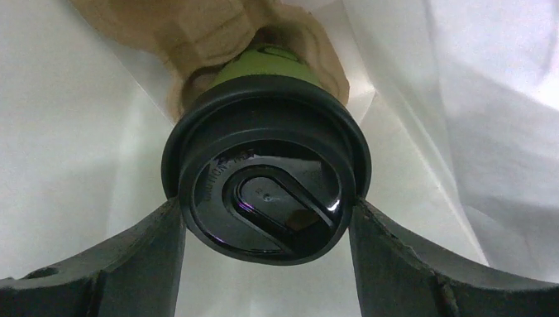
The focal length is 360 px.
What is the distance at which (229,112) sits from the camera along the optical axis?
13.0 centimetres

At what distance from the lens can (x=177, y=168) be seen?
0.142m

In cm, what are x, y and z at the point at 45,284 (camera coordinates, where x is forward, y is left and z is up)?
(5.9, 4.0, -2.1)

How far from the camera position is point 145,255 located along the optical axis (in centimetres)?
9.2

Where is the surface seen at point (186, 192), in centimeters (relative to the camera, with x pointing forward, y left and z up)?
(13.5, 3.5, -1.3)

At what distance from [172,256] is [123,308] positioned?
38 mm

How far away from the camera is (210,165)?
5.14 inches

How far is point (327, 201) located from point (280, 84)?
4.9cm

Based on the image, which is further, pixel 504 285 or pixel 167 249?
pixel 167 249

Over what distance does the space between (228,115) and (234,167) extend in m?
0.019

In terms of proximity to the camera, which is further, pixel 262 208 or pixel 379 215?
pixel 262 208

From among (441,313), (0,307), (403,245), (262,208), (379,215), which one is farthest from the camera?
(262,208)

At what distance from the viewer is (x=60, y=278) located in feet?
0.217

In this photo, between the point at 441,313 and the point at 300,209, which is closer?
the point at 441,313

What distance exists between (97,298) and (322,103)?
96mm

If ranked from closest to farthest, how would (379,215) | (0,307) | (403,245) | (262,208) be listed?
(0,307), (403,245), (379,215), (262,208)

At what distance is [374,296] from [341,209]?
4.0 cm

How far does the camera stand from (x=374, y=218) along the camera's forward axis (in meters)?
0.116

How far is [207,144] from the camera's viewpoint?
12.5 centimetres

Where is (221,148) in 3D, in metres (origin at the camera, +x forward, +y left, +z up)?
(0.125, 0.020, 0.003)

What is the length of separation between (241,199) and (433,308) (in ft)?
0.283

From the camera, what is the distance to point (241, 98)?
0.130 metres

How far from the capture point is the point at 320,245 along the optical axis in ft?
0.480
